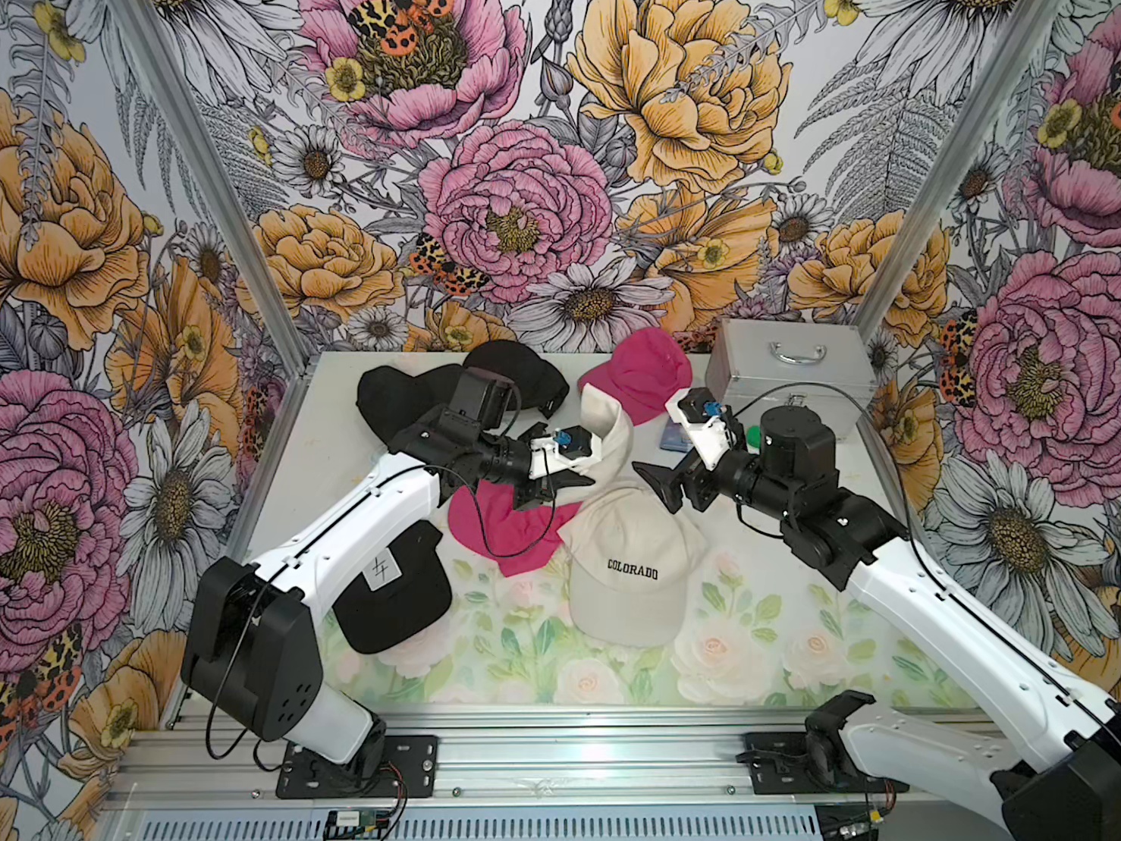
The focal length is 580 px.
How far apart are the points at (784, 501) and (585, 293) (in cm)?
66.3
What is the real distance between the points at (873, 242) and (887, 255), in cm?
4.3
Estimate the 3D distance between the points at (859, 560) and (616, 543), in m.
0.421
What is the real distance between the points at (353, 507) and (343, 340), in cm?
81.3
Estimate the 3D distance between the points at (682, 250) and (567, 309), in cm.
25.4
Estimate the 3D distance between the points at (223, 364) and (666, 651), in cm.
87.1
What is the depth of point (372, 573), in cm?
87.6
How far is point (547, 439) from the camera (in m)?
0.641
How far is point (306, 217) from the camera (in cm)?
102.1
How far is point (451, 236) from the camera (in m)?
1.050
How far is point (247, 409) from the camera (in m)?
1.086
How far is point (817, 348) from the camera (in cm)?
102.1
